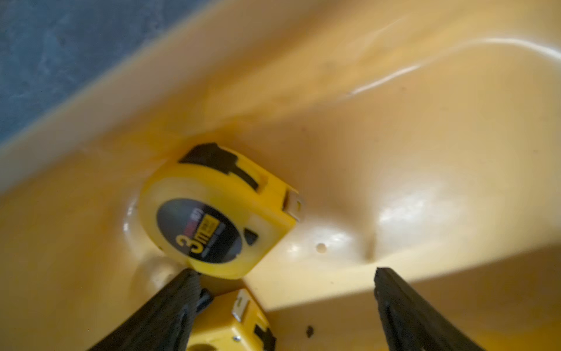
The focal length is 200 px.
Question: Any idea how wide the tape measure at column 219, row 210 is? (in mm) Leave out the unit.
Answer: 53

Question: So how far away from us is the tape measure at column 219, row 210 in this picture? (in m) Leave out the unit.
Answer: 0.075

